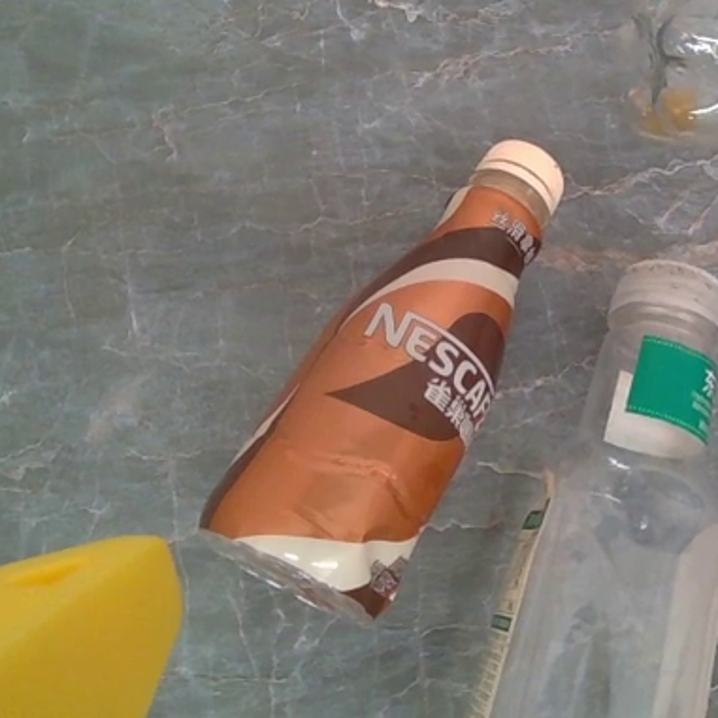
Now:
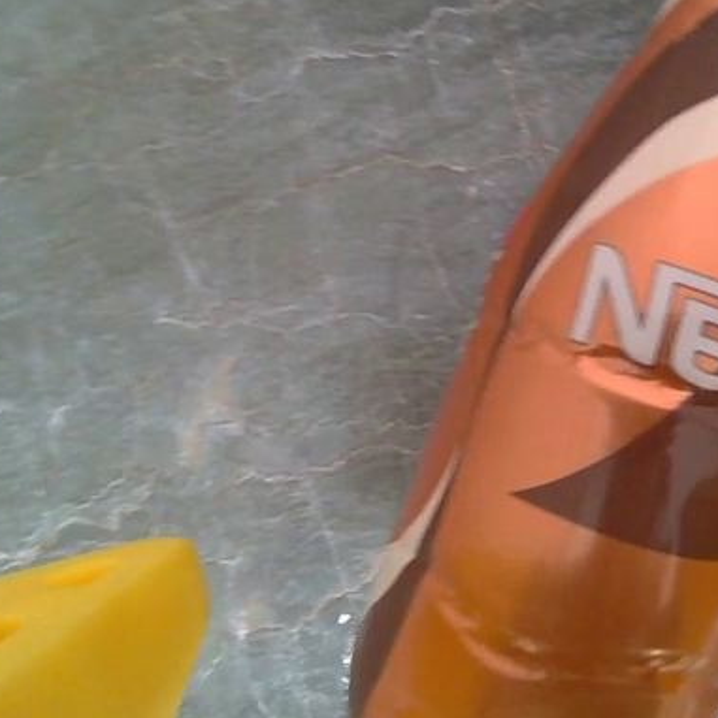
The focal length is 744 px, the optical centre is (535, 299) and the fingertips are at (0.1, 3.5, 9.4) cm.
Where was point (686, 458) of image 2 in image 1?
[404, 384]
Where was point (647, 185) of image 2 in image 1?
[408, 285]
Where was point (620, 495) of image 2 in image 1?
[373, 395]
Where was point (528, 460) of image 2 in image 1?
[335, 380]
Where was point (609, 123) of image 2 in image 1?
[397, 264]
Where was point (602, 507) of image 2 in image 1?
[363, 399]
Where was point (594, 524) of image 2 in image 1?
[359, 405]
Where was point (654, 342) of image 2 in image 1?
[400, 338]
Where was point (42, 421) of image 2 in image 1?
out of view
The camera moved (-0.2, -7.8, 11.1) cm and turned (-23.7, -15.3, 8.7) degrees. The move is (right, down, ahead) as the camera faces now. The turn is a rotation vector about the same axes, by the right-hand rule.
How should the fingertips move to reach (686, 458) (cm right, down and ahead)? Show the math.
In image 1: (404, 384)
Lens distortion: small
Corrected for the turn = (404, 384) rotated by (23.7, 15.3, -8.7) degrees = (596, 73)
Shift in y = 73 - 458 = -385 px
Pixels from centre = 73 - 299 = -226 px
Depth = (focal length × move down - pixels from centre × move ahead) / shift = (744 × (-7.8) - (-226) × 11.1) / (-385) = (-5803.2 - (-2508.6)) / (-385) = -3294.6 / (-385) = 8.6 cm
Right of the camera = (x - centre x) × depth / focal length = (686 - 535) × 8.6 / 744 = 1.7 cm
Down from the camera = (y - centre y) × depth / focal length = (458 - 299) × 8.6 / 744 = 1.8 cm
From the fingertips = (right, down, depth) - fingertips = (1.7, 1.8, 8.6) - (0.1, 3.5, 9.4) = (1.6, -1.7, -0.8) cm
Between the fingers? maybe
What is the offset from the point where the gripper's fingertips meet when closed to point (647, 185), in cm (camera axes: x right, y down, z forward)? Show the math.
In image 1: (408, 285)
Lens distortion: small
Corrected for the turn = (408, 285) rotated by (23.7, 15.3, -8.7) degrees = (582, -37)
Shift in y = -37 - 185 = -222 px
Pixels from centre = -37 - 299 = -336 px
Depth = (focal length × move down - pixels from centre × move ahead) / shift = (744 × (-7.8) - (-336) × 11.1) / (-222) = (-5803.2 - (-3729.6)) / (-222) = -2073.6 / (-222) = 9.3 cm
Right of the camera = (x - centre x) × depth / focal length = (647 - 535) × 9.3 / 744 = 1.4 cm
Down from the camera = (y - centre y) × depth / focal length = (185 - 299) × 9.3 / 744 = -1.4 cm
From the fingertips = (right, down, depth) - fingertips = (1.4, -1.4, 9.3) - (0.1, 3.5, 9.4) = (1.3, -4.9, -0.1) cm
Between the fingers? no
